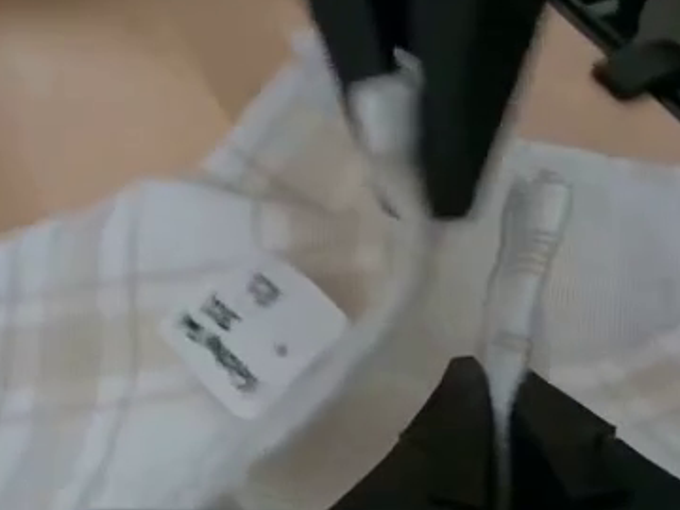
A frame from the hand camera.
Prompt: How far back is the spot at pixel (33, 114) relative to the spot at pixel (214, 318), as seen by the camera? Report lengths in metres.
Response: ~0.099 metres

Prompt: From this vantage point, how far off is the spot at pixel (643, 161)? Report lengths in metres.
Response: ~0.253 metres

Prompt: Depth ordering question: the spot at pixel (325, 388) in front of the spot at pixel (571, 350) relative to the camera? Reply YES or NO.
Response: YES

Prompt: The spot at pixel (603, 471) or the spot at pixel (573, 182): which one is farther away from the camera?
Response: the spot at pixel (573, 182)

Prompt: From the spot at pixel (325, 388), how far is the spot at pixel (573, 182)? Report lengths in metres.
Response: ~0.146 metres

